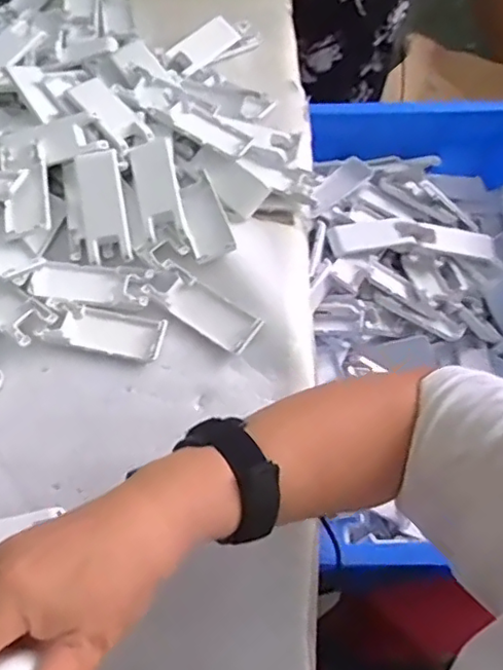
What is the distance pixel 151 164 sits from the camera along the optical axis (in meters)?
0.537

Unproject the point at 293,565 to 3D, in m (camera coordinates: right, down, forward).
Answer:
(0.028, 0.160, 0.418)

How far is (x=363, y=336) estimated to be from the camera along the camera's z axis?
67.8 centimetres

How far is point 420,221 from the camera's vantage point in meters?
0.766

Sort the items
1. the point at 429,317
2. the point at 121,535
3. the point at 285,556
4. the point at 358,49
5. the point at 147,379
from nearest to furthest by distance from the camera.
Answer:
1. the point at 121,535
2. the point at 285,556
3. the point at 147,379
4. the point at 429,317
5. the point at 358,49

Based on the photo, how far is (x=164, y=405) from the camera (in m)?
0.466

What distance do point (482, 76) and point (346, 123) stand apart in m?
1.166

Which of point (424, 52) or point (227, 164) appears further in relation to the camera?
point (424, 52)

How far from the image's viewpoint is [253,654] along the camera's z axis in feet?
1.258

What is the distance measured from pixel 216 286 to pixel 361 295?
25.5 centimetres

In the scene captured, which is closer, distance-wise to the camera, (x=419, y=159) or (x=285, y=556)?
(x=285, y=556)

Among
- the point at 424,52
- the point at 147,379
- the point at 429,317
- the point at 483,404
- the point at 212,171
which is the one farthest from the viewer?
the point at 424,52

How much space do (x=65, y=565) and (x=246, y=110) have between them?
506 mm

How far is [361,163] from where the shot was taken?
74.8 cm

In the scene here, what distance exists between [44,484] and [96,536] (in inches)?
7.55

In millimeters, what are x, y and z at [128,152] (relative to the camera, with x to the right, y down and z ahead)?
(-115, -170, 538)

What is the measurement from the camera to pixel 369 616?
0.660m

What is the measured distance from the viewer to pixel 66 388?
0.464 metres

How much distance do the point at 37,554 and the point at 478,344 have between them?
60.6 centimetres

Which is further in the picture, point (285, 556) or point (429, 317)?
point (429, 317)

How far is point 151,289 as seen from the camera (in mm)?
507

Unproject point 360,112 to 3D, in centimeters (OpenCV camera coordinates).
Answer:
(13.1, -27.3, 73.9)

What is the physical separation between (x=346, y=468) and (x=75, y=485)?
211 mm
